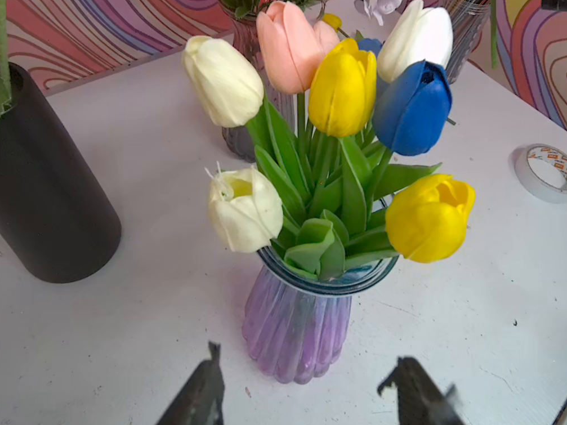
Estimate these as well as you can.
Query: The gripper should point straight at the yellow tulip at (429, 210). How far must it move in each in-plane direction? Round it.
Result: Right 5cm; up 0cm
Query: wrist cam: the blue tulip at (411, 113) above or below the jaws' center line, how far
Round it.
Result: Up 3cm
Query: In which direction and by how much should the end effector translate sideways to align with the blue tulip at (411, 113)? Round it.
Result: Right 5cm
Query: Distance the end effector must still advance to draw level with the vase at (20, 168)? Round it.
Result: 20cm
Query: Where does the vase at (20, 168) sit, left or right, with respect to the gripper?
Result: Left
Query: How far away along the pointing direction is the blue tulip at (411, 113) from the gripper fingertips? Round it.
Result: 10cm
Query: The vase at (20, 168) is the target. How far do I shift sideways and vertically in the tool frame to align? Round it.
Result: Left 22cm; down 4cm
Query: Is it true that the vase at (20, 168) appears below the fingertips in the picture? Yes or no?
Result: No
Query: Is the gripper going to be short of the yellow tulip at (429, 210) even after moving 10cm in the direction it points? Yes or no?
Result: No
